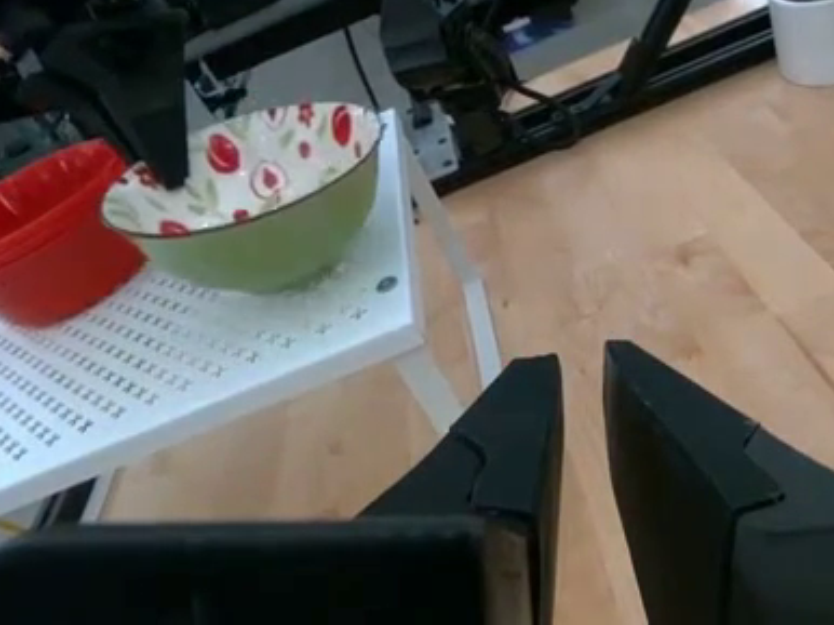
[INFO] the top bowl at column 249, row 232 width (real): 11.7 cm
[INFO] camera-to-top bowl at column 249, row 232 distance: 26.5 cm
